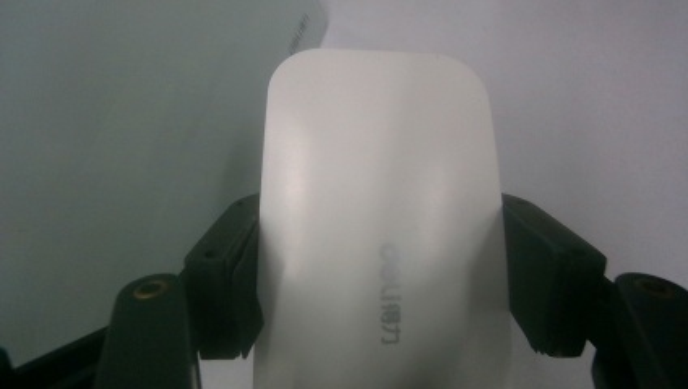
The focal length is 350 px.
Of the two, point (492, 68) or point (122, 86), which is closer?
point (122, 86)

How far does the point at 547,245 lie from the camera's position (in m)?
0.067

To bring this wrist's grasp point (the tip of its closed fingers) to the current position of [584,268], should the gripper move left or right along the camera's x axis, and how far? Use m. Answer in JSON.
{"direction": "right", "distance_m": 0.034}

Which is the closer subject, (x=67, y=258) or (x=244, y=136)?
(x=67, y=258)

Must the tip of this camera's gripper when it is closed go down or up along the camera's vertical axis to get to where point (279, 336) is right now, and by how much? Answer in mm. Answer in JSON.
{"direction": "down", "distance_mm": 22}

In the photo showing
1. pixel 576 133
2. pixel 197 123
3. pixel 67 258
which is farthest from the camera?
pixel 576 133

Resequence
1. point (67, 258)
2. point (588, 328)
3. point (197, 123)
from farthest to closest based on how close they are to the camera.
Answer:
point (197, 123)
point (67, 258)
point (588, 328)

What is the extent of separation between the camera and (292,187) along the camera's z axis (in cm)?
8.0

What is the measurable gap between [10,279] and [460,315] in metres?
0.104

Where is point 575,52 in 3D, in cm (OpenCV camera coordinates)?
(10.8, -6.7, 16.4)

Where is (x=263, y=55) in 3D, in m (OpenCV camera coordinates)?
(-0.033, -0.056, 0.143)

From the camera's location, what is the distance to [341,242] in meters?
0.076

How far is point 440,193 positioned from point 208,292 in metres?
0.054

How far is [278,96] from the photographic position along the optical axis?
87 millimetres

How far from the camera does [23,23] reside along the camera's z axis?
7.8 centimetres

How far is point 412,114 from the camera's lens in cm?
8.6

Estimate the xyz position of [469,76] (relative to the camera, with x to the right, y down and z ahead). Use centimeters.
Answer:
(3.2, -3.0, 9.0)

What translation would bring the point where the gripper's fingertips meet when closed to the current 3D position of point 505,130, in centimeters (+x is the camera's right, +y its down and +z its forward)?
(6.1, -3.6, 4.0)

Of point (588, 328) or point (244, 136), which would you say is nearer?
point (588, 328)

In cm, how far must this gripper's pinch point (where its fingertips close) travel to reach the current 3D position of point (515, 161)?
7.5

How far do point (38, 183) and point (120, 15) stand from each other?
0.161ft

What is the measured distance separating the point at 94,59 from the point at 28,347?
0.245ft

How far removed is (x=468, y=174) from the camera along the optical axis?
8.5 cm

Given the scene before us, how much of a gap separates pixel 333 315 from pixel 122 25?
0.312 feet

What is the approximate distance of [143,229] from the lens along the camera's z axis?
0.108 meters

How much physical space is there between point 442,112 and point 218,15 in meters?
0.087

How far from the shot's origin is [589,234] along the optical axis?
13.8 centimetres
